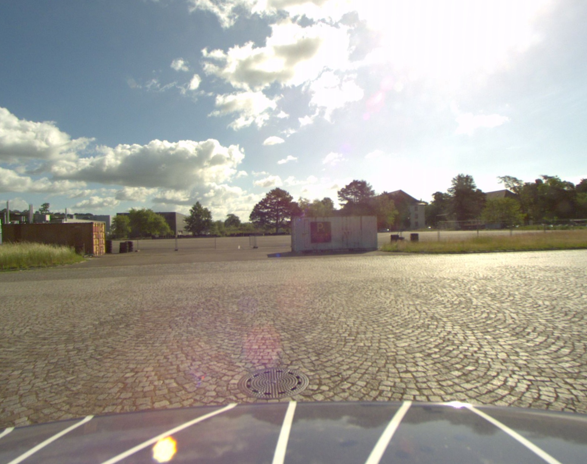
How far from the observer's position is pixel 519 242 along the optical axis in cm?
2538

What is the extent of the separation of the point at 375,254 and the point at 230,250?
1242cm

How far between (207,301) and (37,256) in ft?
55.2

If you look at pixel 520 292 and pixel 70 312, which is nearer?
pixel 70 312

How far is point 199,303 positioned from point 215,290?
1661 mm

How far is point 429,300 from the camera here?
7.66 m

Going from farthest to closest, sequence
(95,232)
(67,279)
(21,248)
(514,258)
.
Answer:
(95,232) → (21,248) → (514,258) → (67,279)

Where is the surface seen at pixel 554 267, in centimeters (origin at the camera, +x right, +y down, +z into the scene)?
(1053, 142, 1366)

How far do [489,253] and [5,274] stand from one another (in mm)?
27160

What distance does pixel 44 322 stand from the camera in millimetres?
6659

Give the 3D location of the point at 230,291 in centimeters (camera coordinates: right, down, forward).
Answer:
(-175, 166, 949)

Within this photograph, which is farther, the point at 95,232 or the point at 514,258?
the point at 95,232

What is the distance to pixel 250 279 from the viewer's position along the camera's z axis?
11.8 meters

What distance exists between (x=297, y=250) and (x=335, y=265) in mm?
7236

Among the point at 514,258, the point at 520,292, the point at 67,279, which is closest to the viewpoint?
the point at 520,292

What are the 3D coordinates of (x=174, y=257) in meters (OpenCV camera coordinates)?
(-8.34, 1.75, 23.74)

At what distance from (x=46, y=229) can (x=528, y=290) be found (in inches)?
1136

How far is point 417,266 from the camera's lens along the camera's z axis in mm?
14887

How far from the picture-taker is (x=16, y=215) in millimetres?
76278

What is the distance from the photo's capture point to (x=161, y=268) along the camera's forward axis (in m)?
17.0

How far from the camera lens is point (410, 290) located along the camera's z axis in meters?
9.05

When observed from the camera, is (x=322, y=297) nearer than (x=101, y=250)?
Yes

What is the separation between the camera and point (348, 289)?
30.9ft
